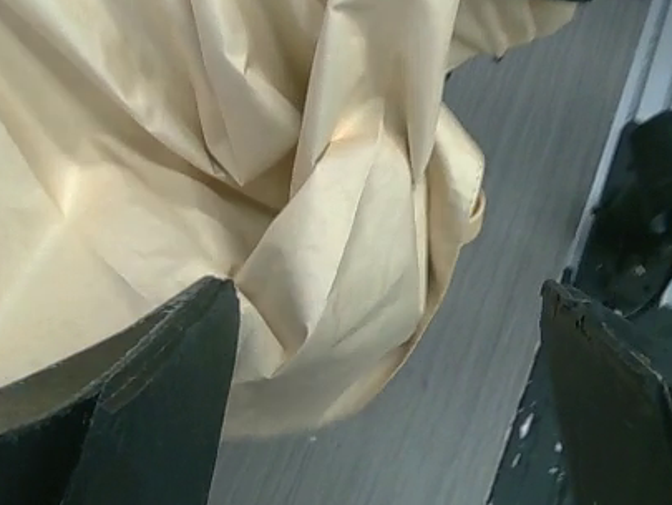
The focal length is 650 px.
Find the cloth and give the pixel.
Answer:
[204,108]

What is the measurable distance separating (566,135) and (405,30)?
1.518 ft

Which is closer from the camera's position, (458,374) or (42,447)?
(42,447)

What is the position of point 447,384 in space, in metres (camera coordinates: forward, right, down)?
(0.477, 0.082, 0.096)

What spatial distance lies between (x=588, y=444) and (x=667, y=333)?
44.2 cm

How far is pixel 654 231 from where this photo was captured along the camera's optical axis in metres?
0.425

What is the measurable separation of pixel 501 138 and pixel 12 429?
0.520 metres

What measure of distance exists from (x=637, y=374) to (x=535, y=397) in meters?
0.413

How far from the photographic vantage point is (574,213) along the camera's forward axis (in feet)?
1.728

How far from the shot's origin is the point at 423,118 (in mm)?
141

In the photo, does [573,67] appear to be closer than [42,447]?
No

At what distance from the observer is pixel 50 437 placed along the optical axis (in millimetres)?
73

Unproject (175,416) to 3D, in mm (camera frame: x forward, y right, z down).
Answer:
(111, -26, 27)

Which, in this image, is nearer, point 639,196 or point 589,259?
point 639,196

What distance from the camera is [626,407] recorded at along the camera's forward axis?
3.67 inches

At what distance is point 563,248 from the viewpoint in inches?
20.32

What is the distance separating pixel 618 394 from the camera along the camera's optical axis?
96 mm

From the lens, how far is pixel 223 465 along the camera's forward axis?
17.83 inches
